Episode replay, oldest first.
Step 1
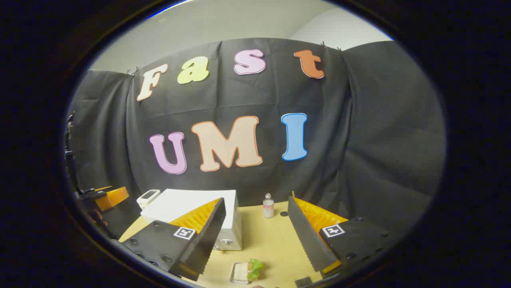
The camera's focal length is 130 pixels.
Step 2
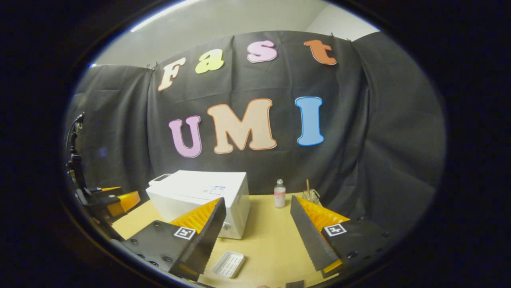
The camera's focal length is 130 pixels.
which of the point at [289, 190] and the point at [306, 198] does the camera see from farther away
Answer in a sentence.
In this photo, of the point at [289, 190] and the point at [306, 198], the more distant one is the point at [289, 190].
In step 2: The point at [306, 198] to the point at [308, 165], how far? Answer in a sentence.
The vector from the point at [306, 198] to the point at [308, 165] has a length of 21.9cm.
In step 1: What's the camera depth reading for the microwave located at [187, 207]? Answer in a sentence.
The microwave located at [187, 207] has a depth from the camera of 43.9cm.
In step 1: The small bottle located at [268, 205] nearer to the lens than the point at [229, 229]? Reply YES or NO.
NO
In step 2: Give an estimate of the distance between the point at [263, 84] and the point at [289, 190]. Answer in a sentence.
The actual distance between the point at [263, 84] and the point at [289, 190] is close to 73.6cm.
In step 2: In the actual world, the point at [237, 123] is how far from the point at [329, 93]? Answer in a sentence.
A straight line from the point at [237, 123] to the point at [329, 93] would be 56.7cm long.
